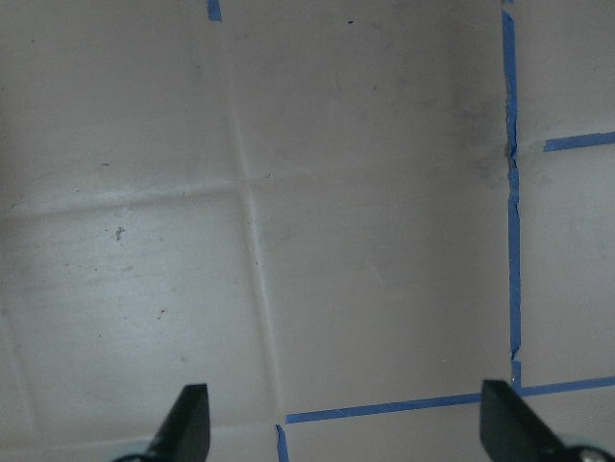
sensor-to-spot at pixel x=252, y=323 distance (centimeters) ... 43
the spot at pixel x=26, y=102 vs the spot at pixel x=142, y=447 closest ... spot at pixel x=26, y=102
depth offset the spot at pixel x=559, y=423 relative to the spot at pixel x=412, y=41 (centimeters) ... 8
